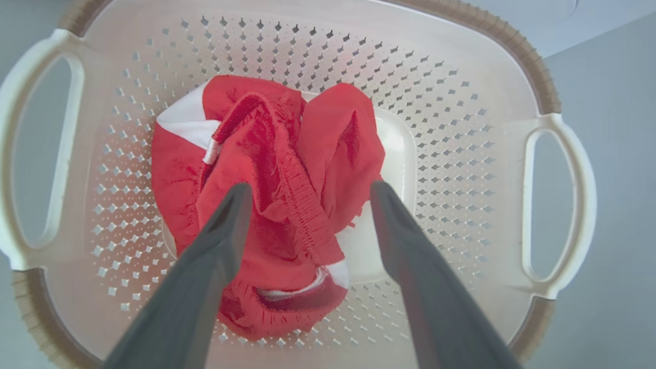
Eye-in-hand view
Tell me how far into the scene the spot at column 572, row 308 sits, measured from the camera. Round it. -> 40 centimetres
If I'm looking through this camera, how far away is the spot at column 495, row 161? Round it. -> 25 centimetres
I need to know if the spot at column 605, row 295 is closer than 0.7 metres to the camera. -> yes
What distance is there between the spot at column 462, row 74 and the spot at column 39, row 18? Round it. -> 42 centimetres
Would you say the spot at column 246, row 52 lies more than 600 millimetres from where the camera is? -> no
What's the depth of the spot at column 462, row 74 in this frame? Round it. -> 23 centimetres
